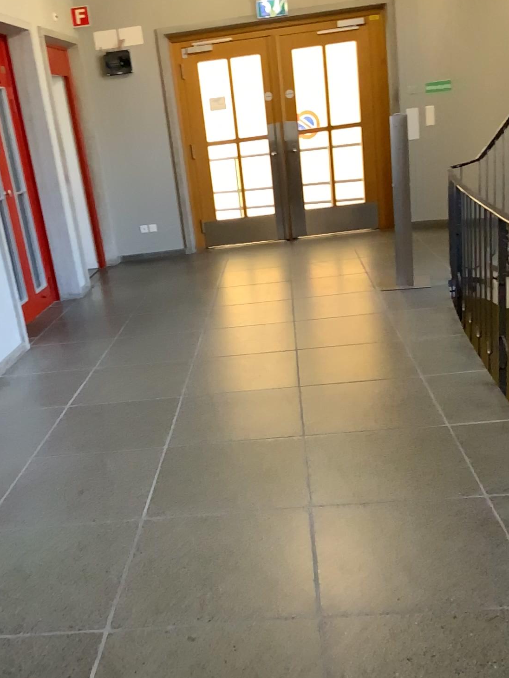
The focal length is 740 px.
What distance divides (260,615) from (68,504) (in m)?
1.18

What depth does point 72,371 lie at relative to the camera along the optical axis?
490 centimetres

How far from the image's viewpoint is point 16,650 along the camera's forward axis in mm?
2323

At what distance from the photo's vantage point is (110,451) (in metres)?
3.67

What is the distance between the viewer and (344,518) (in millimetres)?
2887

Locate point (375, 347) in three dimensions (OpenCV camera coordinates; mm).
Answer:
(771, 55, 4765)

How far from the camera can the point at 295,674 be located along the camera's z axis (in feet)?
6.94

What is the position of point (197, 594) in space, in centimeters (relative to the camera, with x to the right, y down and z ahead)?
(-19, 87, 252)

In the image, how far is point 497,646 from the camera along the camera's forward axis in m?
2.15

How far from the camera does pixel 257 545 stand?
2764 millimetres

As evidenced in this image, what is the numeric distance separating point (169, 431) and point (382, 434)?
3.57ft

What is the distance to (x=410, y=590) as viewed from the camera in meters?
2.43

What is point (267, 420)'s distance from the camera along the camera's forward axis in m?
3.85

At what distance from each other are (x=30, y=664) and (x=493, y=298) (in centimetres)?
279

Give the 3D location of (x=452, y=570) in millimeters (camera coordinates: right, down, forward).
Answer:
(663, 778, 2508)
